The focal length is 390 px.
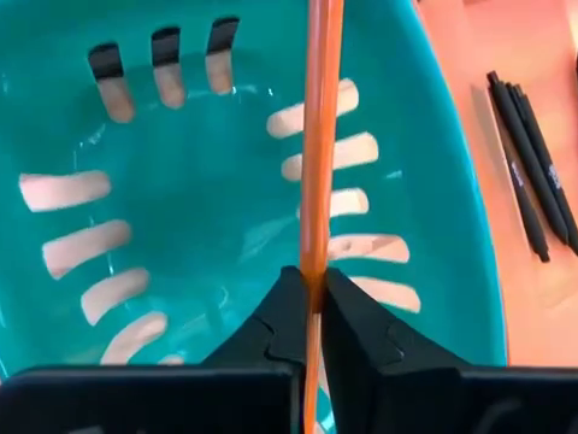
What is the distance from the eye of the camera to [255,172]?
223 millimetres

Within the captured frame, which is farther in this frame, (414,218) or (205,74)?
(205,74)

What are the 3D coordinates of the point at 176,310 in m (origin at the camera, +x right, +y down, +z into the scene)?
(-0.061, 0.051, 0.211)

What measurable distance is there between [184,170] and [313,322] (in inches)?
5.60

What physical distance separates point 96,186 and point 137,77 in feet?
0.189

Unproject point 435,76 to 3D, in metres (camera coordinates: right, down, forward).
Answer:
(0.053, -0.051, 0.143)

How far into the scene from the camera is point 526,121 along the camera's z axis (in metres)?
0.283

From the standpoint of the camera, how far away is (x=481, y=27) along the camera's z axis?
0.908ft

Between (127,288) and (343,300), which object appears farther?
(127,288)

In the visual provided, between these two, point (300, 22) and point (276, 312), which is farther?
point (300, 22)

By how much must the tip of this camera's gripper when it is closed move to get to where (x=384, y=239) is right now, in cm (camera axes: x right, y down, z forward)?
(4.2, -0.8, 9.5)

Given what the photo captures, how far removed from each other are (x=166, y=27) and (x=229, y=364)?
15.1 centimetres

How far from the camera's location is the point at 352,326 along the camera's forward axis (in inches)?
2.78

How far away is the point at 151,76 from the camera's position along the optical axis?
0.639ft

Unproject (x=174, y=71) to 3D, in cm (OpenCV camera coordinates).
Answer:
(-5.9, -7.4, 19.9)

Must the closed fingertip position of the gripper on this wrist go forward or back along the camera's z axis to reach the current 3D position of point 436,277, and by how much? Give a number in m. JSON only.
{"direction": "forward", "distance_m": 0.068}

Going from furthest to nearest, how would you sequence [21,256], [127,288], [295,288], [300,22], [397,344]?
[127,288]
[300,22]
[21,256]
[295,288]
[397,344]

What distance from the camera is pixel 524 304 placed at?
30.0 centimetres

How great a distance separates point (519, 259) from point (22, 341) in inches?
12.37

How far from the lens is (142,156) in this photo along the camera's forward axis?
202mm

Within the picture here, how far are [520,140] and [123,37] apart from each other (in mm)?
266

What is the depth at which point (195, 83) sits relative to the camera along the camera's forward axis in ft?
0.678

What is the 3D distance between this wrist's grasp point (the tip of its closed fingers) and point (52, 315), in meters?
0.091

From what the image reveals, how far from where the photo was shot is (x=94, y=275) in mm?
182

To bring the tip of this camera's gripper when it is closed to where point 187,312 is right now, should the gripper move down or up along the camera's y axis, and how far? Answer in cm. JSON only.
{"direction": "down", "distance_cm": 3.3}

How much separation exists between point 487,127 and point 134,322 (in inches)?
10.40

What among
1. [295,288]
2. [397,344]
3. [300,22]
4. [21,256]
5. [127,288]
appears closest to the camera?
[397,344]
